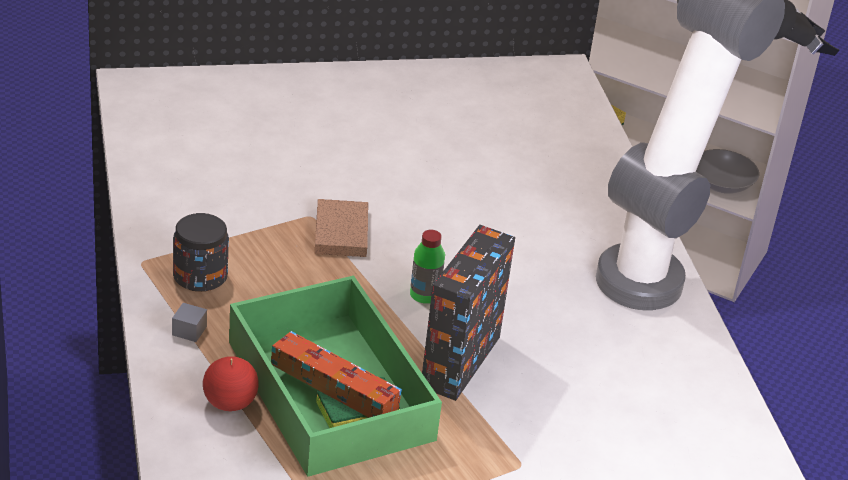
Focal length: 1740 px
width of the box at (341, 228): 0.08 metres
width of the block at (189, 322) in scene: 0.05 metres
